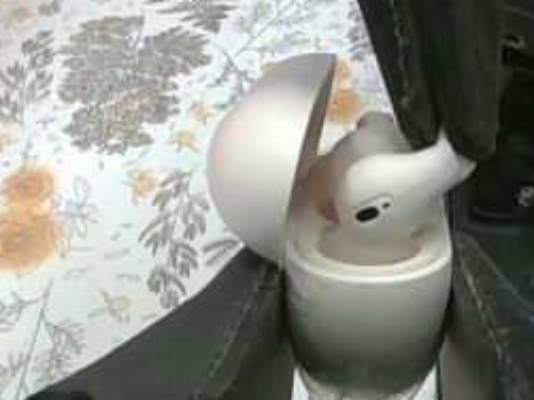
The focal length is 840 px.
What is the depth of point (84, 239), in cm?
47.0
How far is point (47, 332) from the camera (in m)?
0.42
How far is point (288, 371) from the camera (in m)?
0.13
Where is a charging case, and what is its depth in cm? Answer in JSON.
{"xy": [362, 303], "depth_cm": 10.9}
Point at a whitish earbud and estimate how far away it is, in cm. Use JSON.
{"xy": [386, 190], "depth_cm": 11.5}
